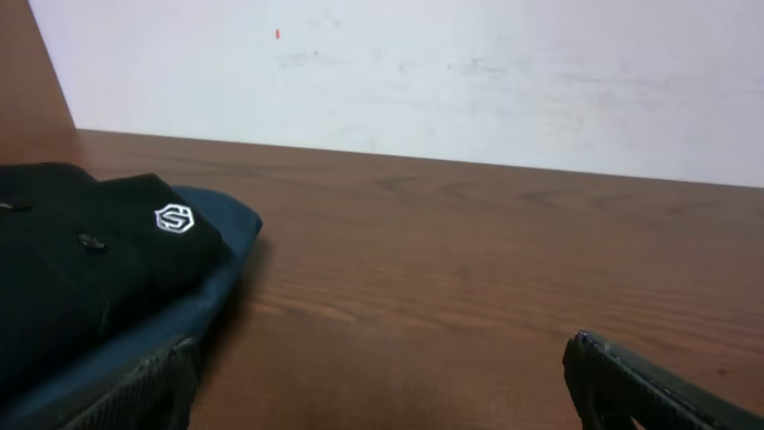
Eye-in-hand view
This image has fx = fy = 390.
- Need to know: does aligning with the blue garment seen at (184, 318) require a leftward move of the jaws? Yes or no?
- yes
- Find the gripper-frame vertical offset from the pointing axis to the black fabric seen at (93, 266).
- down by 31 mm
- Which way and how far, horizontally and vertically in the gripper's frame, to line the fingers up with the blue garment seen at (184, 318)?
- left by 120 mm and down by 86 mm
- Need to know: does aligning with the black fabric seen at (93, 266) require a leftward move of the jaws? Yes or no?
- yes
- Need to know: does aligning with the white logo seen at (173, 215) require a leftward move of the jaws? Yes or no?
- yes
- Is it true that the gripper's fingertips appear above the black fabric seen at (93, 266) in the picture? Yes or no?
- no
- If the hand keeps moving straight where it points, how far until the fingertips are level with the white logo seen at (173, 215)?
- 144 mm
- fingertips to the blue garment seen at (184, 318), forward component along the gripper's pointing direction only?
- 111 mm
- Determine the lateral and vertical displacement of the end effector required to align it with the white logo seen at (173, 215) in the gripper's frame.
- left by 130 mm and down by 33 mm
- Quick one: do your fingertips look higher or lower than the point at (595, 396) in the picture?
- higher
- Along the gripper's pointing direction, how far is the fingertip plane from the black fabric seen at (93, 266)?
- 83 mm
